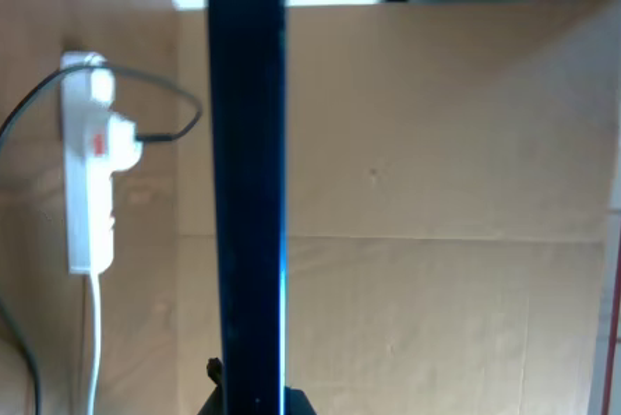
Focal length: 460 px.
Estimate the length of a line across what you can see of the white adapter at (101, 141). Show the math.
Actual span ≈ 19.3 cm
Edge pixels: (98, 69), (107, 265)
Span in the image = √((107 - 98)² + (265 - 69)²) = 196 px
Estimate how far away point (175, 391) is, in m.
0.90
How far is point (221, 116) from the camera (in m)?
0.06
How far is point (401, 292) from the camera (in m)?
0.87
